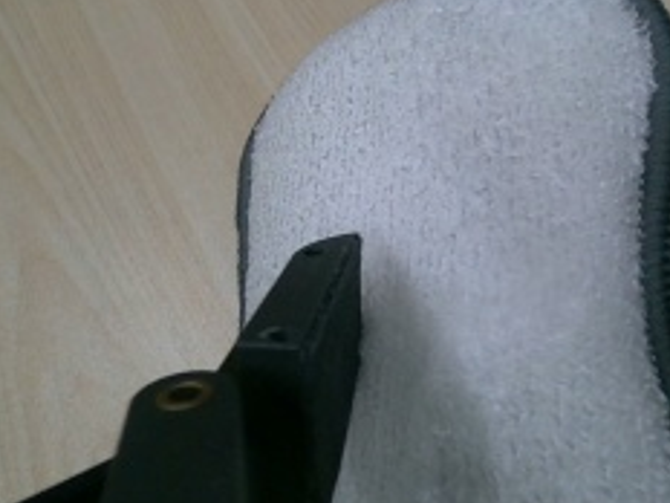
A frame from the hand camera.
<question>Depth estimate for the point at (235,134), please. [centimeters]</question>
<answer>16.4cm</answer>
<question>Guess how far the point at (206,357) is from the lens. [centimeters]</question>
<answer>14.2cm</answer>
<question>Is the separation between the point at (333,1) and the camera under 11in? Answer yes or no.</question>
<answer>yes</answer>
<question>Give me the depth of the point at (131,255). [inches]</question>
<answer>6.2in</answer>
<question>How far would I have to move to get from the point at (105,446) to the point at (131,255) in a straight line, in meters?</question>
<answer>0.043m</answer>
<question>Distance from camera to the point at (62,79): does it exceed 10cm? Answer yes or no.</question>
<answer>yes</answer>
